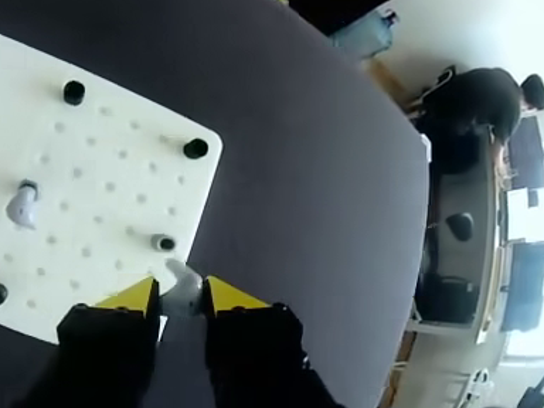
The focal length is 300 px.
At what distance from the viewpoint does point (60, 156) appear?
0.130 m

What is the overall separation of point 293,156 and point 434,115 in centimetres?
172.7

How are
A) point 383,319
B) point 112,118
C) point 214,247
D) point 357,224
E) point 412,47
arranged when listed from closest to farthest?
point 112,118 < point 214,247 < point 357,224 < point 383,319 < point 412,47

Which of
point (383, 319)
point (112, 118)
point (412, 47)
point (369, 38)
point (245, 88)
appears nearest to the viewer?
point (112, 118)

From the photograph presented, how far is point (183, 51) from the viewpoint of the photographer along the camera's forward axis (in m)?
0.187

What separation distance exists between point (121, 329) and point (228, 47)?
0.213 m

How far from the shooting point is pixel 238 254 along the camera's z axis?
0.680 feet

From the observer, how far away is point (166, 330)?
0.560 ft

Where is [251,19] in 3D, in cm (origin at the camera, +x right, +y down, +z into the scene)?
(-1.0, -16.4, 23.2)

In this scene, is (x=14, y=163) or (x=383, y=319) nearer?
(x=14, y=163)

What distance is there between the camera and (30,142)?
11.8cm

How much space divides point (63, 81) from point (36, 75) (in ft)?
0.058

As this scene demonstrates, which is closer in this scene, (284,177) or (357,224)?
(284,177)

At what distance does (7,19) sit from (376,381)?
1.754 feet

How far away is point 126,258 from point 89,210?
0.114 feet

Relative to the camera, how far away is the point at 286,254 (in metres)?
0.236

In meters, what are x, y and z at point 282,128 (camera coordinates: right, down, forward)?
(0.010, -0.061, 0.241)

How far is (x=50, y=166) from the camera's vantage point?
0.126 meters

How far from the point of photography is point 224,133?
0.204 metres

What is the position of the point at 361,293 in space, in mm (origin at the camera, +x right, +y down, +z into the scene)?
(101, 97, 307)

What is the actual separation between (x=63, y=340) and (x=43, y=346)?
0.325 feet

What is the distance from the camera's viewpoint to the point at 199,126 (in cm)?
18.6
